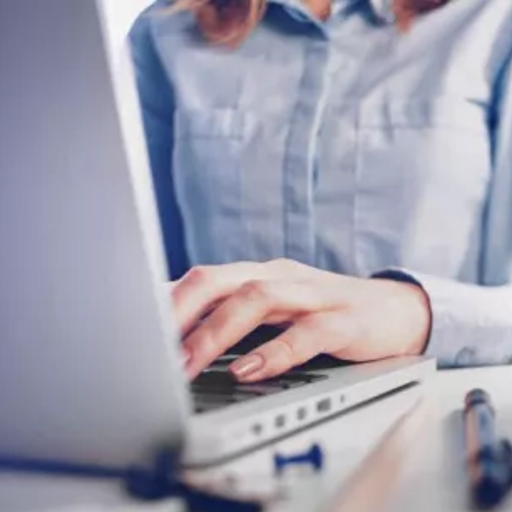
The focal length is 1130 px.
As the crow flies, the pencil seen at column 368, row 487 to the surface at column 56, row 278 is 0.211 m.
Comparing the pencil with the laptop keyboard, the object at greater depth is the laptop keyboard.
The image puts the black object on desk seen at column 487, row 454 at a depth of 0.639 m.
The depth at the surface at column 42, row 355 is 0.650 m.
